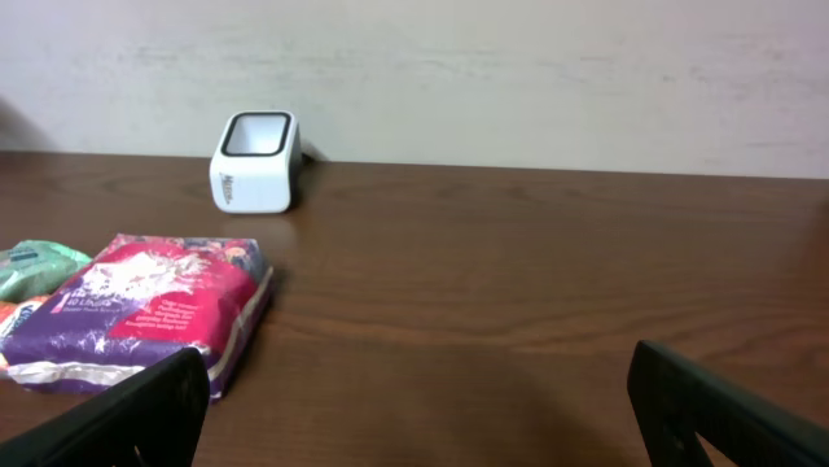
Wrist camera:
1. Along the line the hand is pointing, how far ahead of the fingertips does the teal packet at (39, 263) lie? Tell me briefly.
0.223 m along the approach axis.
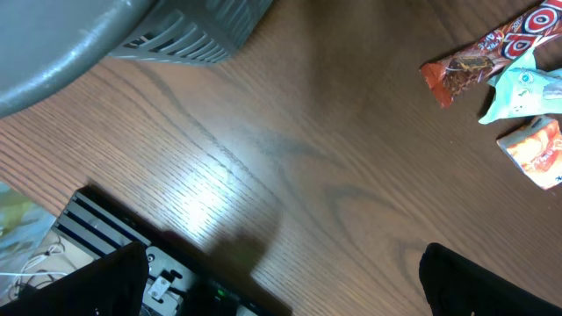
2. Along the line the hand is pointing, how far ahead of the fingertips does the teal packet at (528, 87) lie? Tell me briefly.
0.213 m along the approach axis.
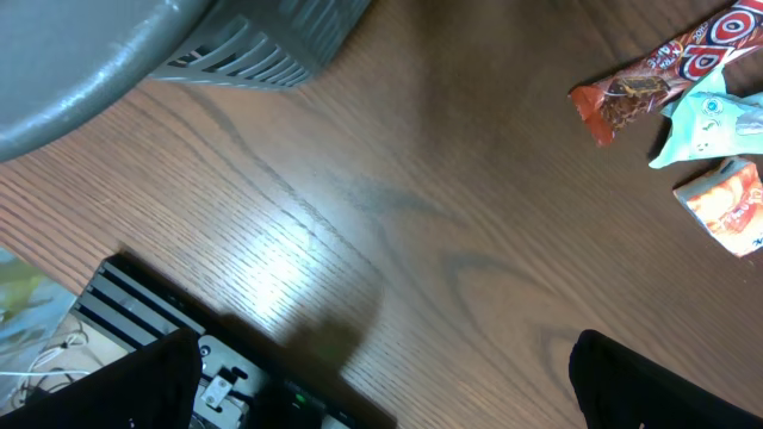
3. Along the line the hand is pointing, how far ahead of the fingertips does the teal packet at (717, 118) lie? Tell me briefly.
0.213 m along the approach axis.
